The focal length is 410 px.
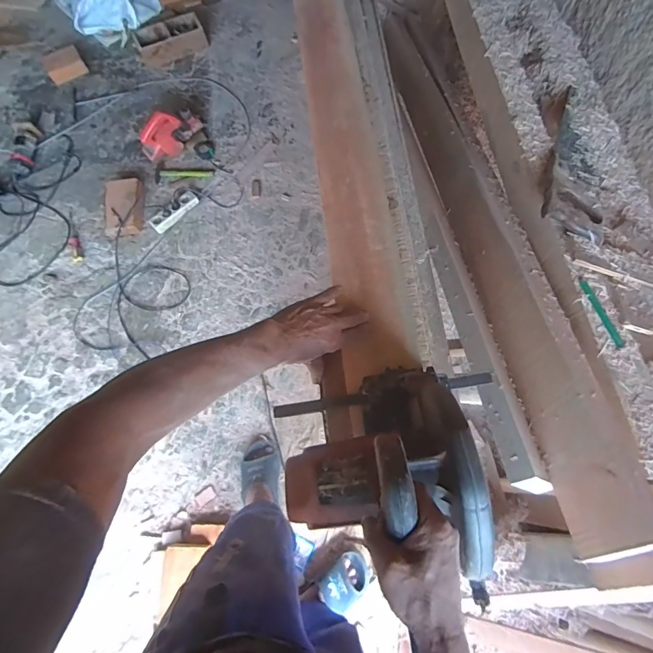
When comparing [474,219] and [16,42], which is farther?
[16,42]

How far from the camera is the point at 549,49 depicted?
89.4cm

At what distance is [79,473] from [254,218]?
1.407 m

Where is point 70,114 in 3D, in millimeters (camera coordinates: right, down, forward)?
(-1125, -945, 1789)

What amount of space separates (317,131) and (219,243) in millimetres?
898

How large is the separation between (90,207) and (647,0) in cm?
188.7

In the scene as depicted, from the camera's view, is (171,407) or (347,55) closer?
(171,407)

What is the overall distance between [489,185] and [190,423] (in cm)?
116.3

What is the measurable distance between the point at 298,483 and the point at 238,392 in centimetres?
98.5

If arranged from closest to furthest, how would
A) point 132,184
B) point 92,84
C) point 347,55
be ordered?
point 347,55 < point 132,184 < point 92,84

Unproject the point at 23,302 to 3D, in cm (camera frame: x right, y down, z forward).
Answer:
(-111.3, -9.9, 157.1)

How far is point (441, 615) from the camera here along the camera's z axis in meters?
0.363

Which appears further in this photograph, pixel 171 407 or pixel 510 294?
pixel 510 294

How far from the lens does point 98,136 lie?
1.744m

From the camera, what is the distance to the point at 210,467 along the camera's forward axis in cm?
137.5

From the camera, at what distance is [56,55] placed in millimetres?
1869

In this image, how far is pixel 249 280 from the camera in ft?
5.014

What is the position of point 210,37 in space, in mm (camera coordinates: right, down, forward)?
(-555, -1396, 1875)

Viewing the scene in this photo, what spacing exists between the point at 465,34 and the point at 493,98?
230 millimetres

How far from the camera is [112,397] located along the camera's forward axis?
1.167 ft

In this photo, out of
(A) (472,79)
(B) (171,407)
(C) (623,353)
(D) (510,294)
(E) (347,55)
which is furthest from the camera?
(A) (472,79)

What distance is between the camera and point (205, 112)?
5.731 ft

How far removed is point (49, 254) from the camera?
63.52 inches
